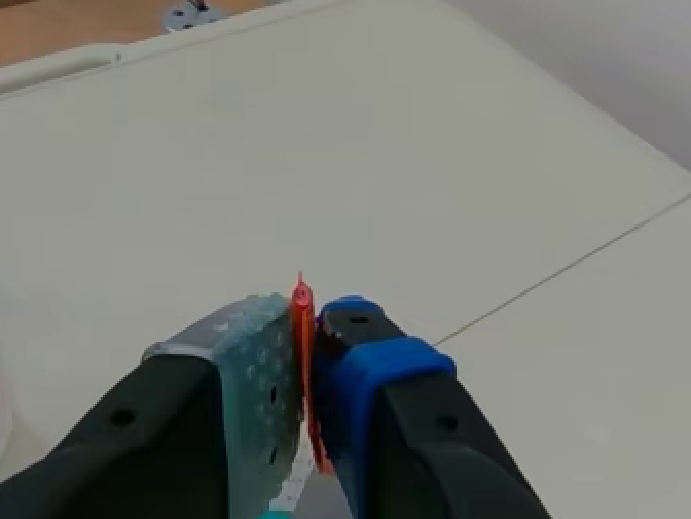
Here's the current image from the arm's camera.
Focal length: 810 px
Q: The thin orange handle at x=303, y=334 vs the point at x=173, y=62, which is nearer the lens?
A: the thin orange handle at x=303, y=334
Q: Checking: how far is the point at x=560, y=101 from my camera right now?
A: 492 millimetres
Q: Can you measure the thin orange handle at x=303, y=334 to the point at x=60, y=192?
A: 306 millimetres
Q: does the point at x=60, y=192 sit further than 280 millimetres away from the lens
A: yes
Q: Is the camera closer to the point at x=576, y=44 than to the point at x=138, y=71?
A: no
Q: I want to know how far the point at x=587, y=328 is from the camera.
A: 367 millimetres
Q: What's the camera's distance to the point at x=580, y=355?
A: 355 millimetres
